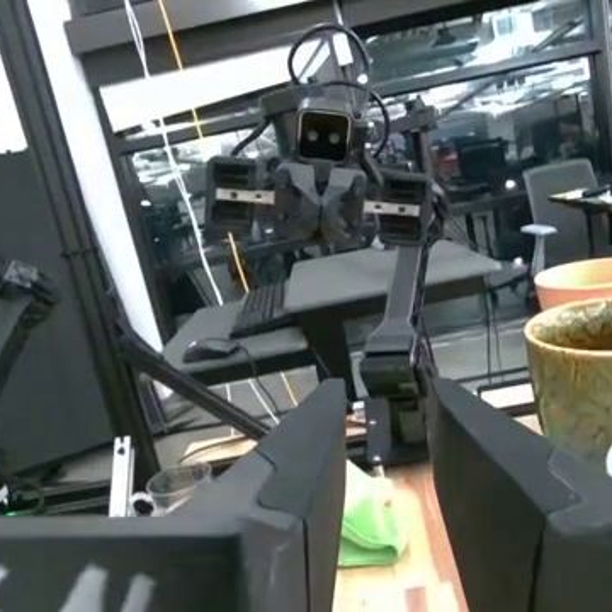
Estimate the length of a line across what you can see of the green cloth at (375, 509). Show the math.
Real span ≈ 9.8 cm
Opposite edges: (370, 564), (379, 478)
Apparent span = √((379 − 370)² + (564 − 478)²) = 86 px
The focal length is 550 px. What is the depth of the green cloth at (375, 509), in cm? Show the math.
Distance from the camera = focal length × real span / apparent span = 550 × 9.8 / 86 = 62.7 cm
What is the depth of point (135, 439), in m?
0.77
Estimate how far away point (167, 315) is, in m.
3.97
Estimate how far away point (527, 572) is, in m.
0.06
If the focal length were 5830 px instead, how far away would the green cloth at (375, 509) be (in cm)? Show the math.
Distance from the camera = focal length × real span / apparent span = 5830 × 9.8 / 86 = 664.3 cm
